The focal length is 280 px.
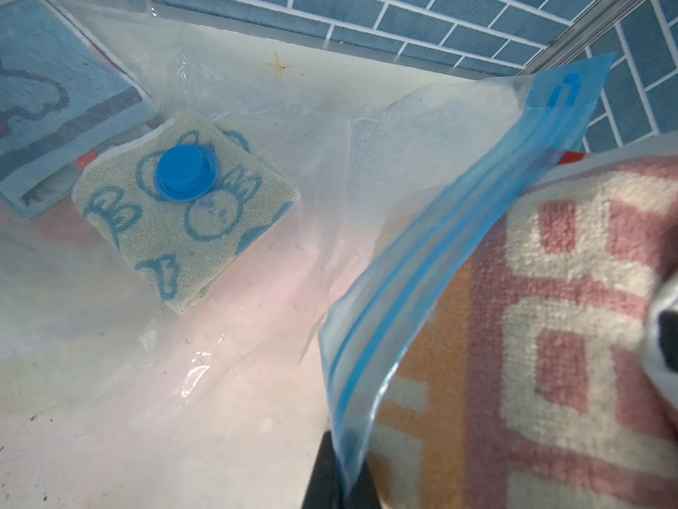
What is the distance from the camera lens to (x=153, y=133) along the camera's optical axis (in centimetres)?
24.7

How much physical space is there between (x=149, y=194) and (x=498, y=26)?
54.8cm

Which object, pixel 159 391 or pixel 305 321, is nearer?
pixel 159 391

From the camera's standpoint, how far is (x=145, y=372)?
0.226m

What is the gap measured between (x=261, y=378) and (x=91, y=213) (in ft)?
0.601

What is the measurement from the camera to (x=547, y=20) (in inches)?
19.01

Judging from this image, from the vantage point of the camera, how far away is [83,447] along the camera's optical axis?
0.201 m

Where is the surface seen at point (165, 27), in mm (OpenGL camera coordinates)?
(-178, 217, -306)

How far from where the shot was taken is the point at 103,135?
25.6cm

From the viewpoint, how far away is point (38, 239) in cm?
22.1

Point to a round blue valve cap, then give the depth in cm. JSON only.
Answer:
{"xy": [187, 171], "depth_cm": 23.2}

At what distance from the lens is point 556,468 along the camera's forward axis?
56 millimetres

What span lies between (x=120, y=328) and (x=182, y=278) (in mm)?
67

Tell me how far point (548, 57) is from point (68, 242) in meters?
0.756

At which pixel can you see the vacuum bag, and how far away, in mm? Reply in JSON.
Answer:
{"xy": [251, 132], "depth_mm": 314}

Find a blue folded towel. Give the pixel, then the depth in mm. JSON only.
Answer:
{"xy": [30, 101], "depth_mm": 240}

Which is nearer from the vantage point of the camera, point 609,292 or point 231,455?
point 609,292

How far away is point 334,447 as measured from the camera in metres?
0.079

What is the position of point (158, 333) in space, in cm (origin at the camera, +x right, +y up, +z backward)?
(-15.2, -6.2, -23.6)

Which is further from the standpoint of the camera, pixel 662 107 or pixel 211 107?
pixel 662 107
